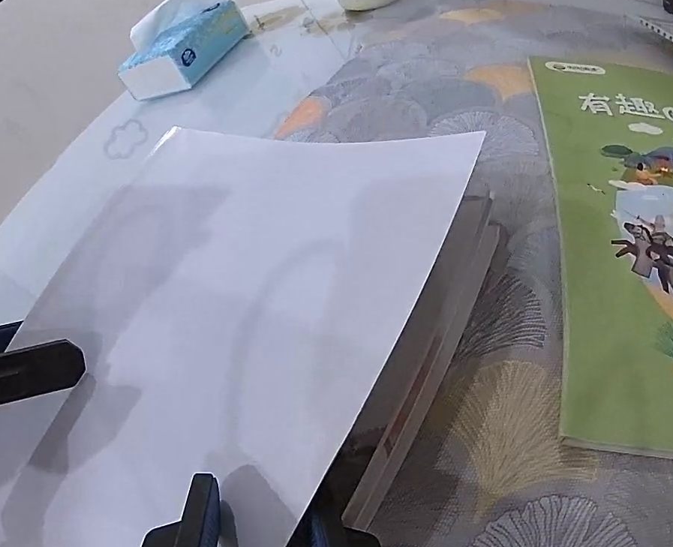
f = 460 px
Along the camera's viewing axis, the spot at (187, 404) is 5 in out.
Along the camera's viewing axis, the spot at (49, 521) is 5 in out.
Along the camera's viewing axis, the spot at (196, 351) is 6 in out.
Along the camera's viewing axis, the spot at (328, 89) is 12 in out.
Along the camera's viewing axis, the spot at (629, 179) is 7 in out.
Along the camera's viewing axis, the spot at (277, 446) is 5 in out.
